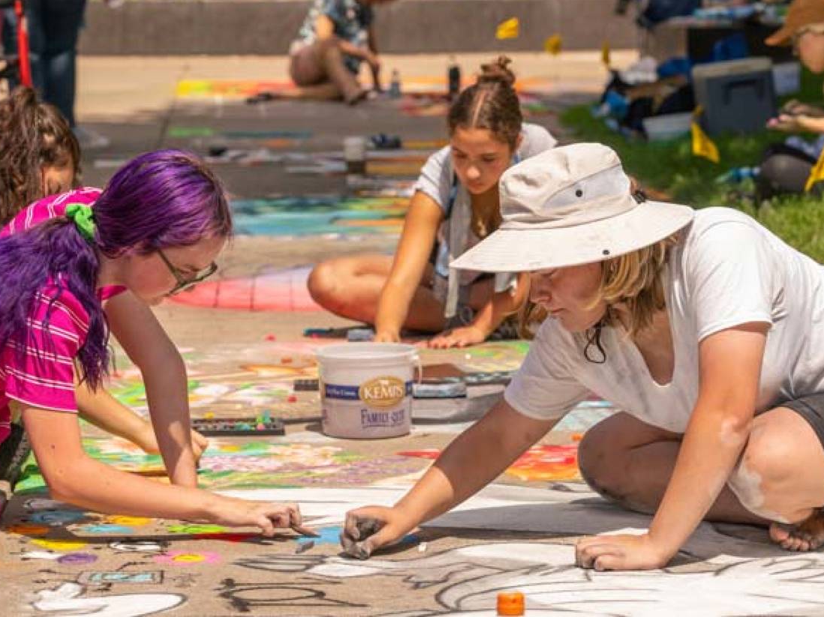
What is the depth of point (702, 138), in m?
8.992
